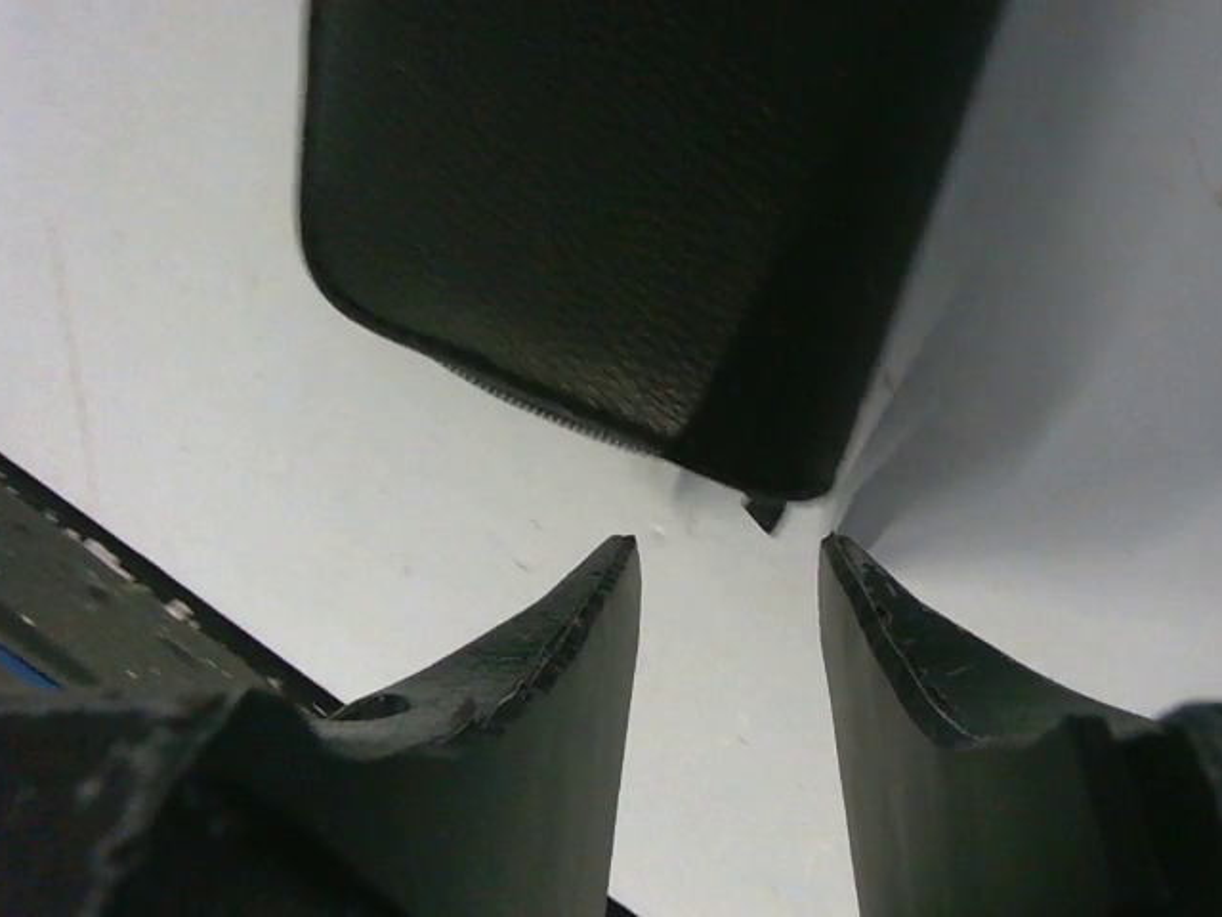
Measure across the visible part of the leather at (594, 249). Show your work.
Actual size ≈ 10.3 cm
Opposite edges: (304, 249), (913, 249)
Size in pixels = 913 - 304 = 609 px
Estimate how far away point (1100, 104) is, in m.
0.116
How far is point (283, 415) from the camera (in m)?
0.183
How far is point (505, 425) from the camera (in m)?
0.165
